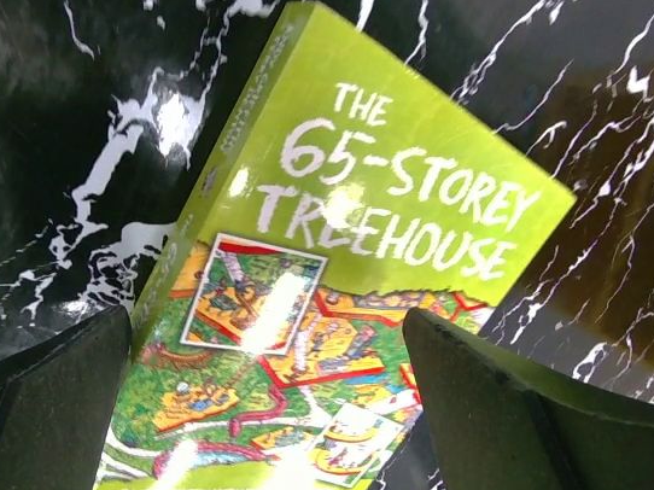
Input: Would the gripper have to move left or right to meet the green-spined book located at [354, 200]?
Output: I'm going with right.
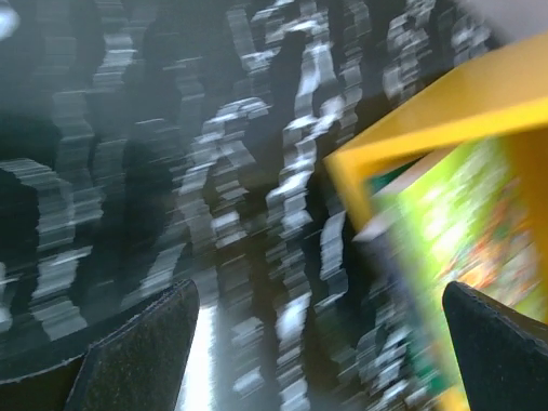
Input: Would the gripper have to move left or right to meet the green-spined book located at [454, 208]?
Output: I'm going with right.
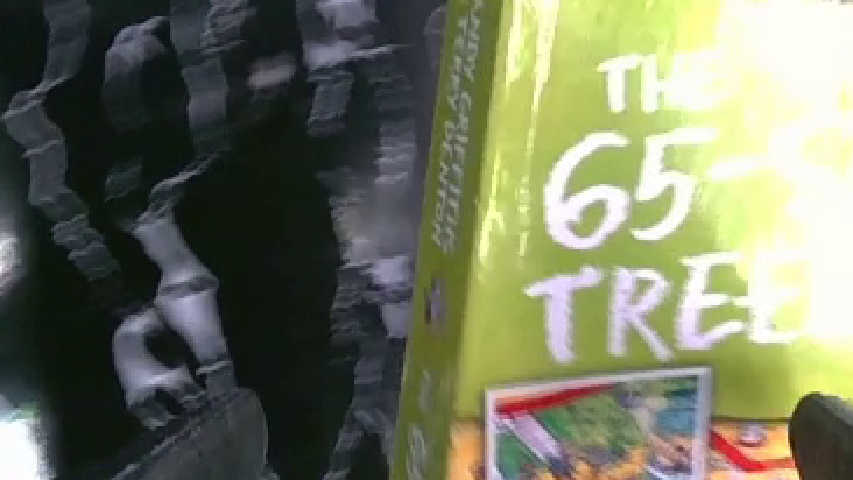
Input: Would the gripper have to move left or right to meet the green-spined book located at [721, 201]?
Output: I'm going with right.
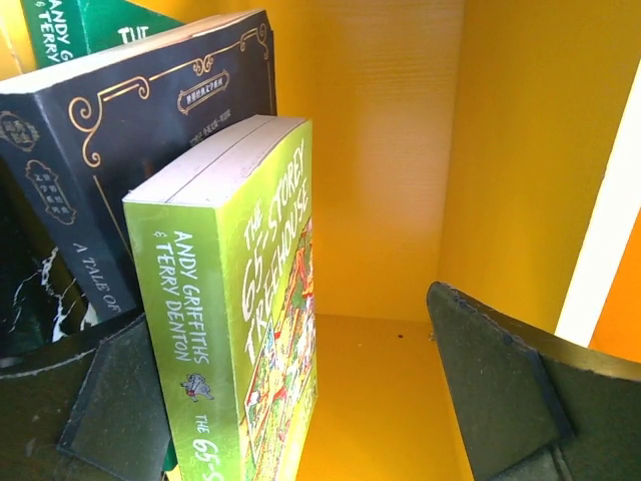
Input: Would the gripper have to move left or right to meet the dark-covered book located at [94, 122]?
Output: I'm going with left.
